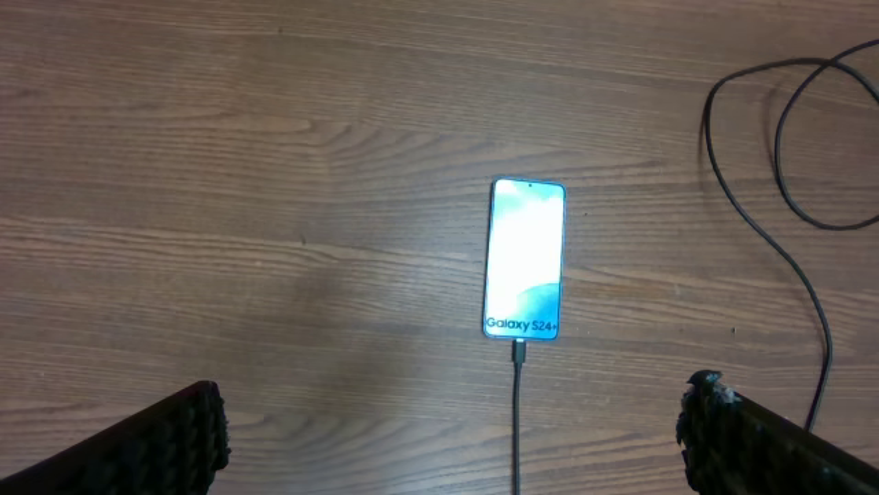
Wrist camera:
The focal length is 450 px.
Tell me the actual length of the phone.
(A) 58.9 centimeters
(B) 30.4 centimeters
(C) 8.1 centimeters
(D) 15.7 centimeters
D
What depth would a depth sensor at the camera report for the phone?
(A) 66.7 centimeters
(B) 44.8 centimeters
B
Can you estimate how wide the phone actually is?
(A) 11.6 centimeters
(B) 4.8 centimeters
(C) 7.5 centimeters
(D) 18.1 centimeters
C
